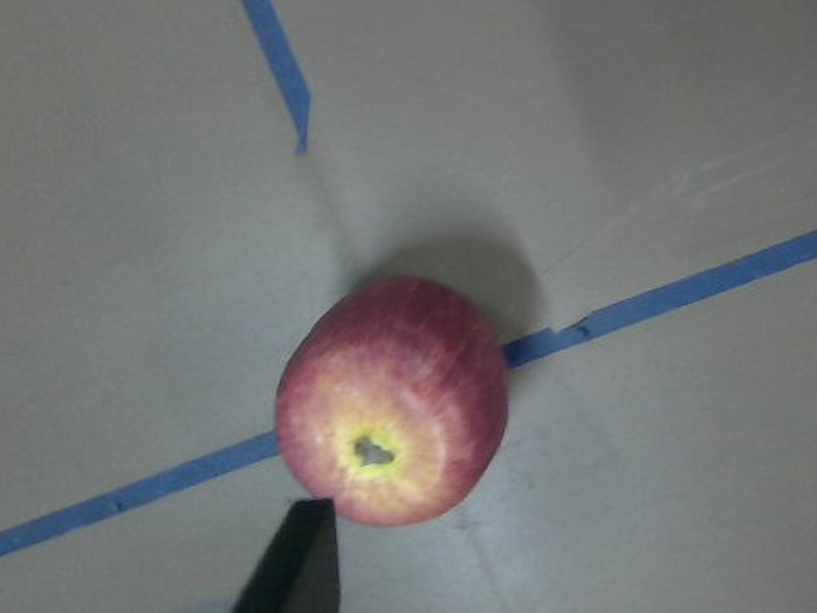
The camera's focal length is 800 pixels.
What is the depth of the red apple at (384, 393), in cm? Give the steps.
Real span ≈ 6.9 cm
Endpoints: (306, 338), (487, 466)
Apparent span = √((487 − 306)² + (466 − 338)²) = 222 px
Depth = focal length × real span / apparent span = 800 × 6.9 / 222 = 24.9 cm
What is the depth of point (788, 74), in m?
0.278
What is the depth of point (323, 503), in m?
0.142
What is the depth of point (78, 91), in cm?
29.3
